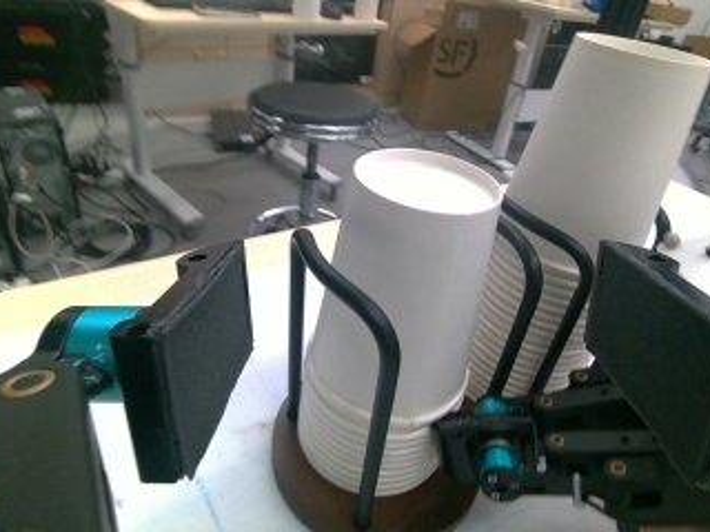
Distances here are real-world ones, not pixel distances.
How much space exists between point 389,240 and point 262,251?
0.249m

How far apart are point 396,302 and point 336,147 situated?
2252mm

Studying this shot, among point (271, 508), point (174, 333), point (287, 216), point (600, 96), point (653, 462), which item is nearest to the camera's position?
point (174, 333)

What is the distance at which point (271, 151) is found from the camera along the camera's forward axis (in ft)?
6.975

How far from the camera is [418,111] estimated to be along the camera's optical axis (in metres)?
2.679

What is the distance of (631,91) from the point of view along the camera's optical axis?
174 mm

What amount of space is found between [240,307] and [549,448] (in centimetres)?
13.2

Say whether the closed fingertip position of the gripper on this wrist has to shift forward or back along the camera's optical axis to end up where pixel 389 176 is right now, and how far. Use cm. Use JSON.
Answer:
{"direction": "forward", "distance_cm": 5.8}

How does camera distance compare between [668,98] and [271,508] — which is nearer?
[668,98]

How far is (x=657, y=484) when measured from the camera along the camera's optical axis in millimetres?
154

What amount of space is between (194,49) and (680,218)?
1.597 metres

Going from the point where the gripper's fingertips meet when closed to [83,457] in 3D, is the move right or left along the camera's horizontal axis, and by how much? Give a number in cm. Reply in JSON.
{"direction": "left", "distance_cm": 4.3}

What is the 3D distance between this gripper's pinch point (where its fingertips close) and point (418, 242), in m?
0.045

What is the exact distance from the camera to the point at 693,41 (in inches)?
146.42

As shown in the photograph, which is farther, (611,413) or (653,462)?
(611,413)

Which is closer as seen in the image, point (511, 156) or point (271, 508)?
point (271, 508)

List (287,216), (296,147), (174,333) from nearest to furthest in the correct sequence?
(174,333), (287,216), (296,147)

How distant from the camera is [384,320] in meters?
0.146

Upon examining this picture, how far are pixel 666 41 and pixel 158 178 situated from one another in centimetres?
408.1

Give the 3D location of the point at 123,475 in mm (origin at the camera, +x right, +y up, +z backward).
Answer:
(-107, -97, -227)

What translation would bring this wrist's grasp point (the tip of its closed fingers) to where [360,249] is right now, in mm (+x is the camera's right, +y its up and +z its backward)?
(-13, 13, -53)

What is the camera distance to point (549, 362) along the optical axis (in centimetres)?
22.2

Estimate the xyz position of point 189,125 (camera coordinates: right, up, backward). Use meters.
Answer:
(-0.774, 0.662, -2.295)

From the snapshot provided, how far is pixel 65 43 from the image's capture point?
2.138 m

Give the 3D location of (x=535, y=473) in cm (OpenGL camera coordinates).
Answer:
(6.7, -7.7, -17.6)

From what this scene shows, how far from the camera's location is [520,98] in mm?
2205

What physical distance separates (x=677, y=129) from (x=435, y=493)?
0.615 feet
